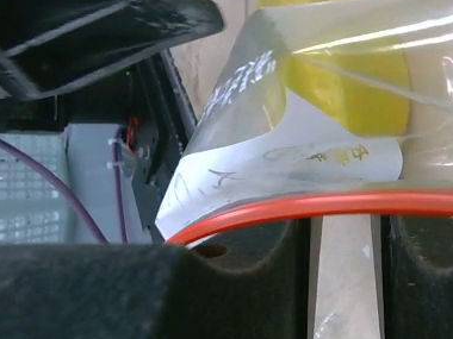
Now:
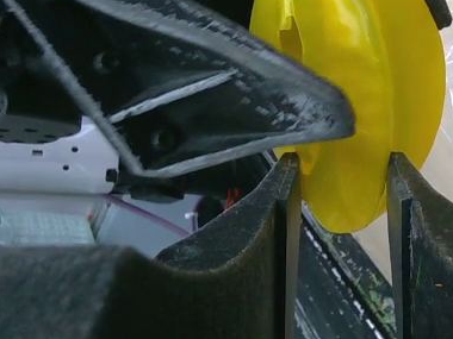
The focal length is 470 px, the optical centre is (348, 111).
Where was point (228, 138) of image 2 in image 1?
moved
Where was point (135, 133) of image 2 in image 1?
moved
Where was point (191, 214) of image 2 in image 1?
[113, 140]
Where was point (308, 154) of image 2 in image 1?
moved
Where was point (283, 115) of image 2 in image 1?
moved
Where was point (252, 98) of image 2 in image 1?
moved
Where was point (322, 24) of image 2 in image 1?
out of view
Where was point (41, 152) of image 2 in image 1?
out of view
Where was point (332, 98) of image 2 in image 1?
moved
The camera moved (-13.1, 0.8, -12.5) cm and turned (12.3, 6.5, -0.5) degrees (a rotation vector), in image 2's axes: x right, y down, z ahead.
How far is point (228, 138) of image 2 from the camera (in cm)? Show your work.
In image 1: it moved, so can't triangulate
Depth ~ 13.9 cm
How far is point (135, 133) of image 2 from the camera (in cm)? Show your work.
In image 1: it moved, so can't triangulate
Depth ~ 14.3 cm
